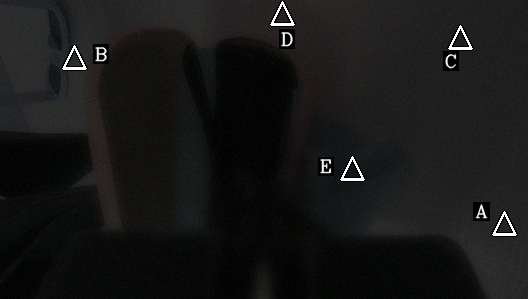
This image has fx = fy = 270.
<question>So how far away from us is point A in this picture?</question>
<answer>4 in</answer>
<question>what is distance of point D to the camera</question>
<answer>5 in</answer>
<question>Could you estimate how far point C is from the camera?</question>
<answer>3 in</answer>
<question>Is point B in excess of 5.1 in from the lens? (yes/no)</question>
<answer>yes</answer>
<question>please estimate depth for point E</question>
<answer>5 in</answer>
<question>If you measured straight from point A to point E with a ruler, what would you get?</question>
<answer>2 in</answer>
